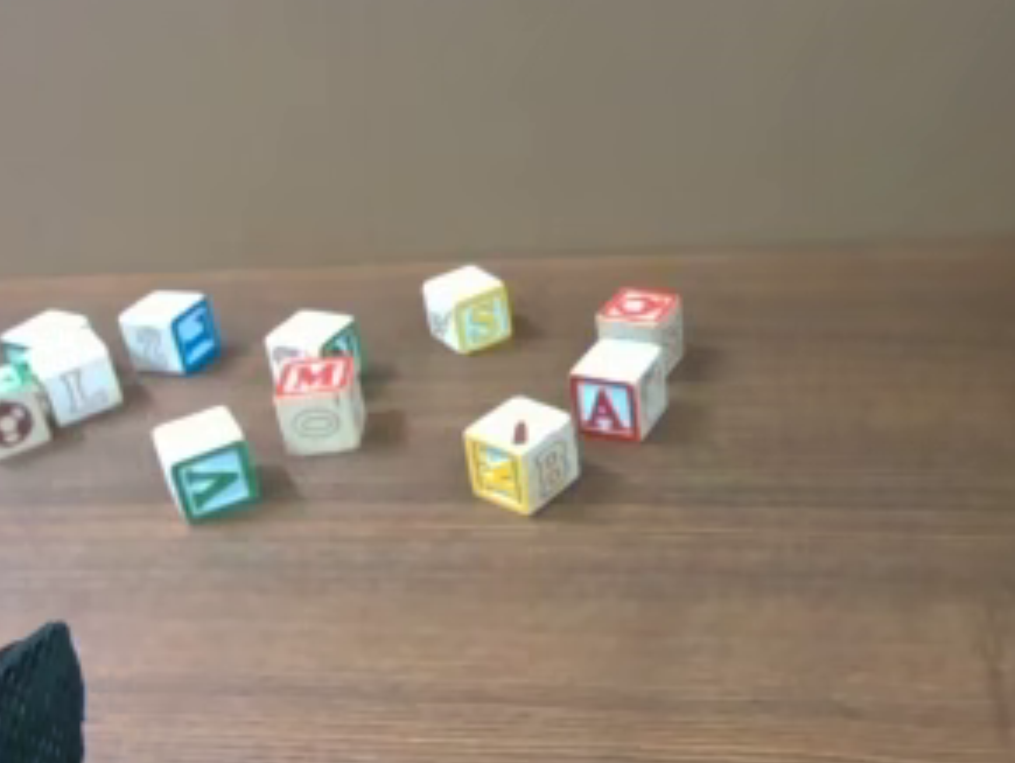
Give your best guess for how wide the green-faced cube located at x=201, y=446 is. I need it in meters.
Looks like 0.03 m.
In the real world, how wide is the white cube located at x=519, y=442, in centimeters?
Somewhere near 4 cm.
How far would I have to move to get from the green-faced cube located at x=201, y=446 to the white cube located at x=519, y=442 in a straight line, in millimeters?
Best guess: 124 mm.
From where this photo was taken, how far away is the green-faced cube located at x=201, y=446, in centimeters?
It's about 43 cm away.
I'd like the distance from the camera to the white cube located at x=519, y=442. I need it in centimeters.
42 cm, roughly.
